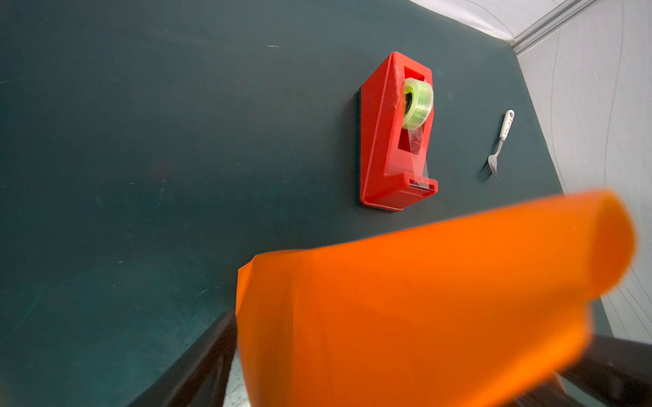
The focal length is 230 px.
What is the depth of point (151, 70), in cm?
20.3
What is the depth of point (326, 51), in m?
0.29
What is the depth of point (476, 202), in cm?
35.6
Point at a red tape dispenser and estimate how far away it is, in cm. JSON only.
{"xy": [395, 140], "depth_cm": 23.3}
